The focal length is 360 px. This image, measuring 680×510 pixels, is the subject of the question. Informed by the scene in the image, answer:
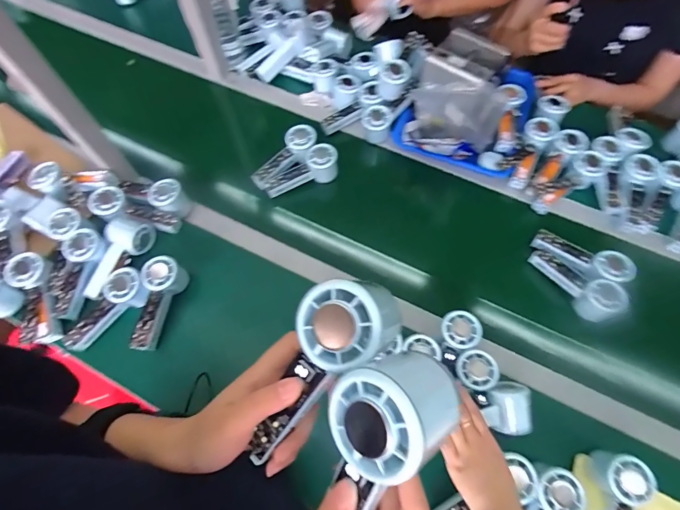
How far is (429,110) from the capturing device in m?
0.73

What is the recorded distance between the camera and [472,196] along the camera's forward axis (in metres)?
0.82

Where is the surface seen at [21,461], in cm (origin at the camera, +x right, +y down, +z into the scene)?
(-18.2, 11.8, 20.7)

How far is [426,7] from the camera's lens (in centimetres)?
88.9

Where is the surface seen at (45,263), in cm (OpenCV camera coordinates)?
(-52.0, 1.5, 63.9)

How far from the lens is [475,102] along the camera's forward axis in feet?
2.24

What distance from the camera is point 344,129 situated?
0.79 meters

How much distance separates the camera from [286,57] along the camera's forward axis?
82.2cm

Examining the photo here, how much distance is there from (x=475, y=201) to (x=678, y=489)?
577 millimetres

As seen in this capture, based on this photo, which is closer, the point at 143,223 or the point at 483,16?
the point at 143,223

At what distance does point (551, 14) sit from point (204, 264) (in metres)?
0.82

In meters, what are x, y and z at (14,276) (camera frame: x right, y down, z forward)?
(-0.529, 0.034, 0.589)

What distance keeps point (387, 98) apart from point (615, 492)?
2.416 feet

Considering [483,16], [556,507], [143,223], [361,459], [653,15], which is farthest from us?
[483,16]

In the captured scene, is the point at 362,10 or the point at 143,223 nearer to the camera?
the point at 143,223

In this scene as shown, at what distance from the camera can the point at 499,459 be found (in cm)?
42.4

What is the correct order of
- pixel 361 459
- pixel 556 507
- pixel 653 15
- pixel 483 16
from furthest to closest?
pixel 483 16
pixel 653 15
pixel 556 507
pixel 361 459

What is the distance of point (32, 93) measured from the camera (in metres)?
0.52

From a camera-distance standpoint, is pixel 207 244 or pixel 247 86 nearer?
pixel 207 244

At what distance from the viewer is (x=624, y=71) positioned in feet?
2.93

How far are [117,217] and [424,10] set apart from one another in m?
0.85

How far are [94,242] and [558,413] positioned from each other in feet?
2.61

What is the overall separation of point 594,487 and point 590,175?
517mm
